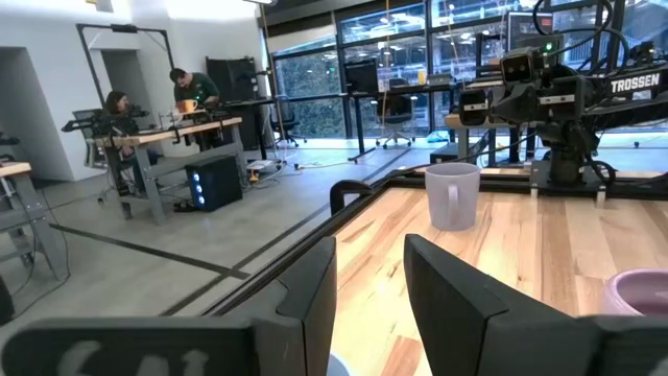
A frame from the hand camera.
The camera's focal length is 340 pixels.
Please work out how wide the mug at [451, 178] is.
80 millimetres
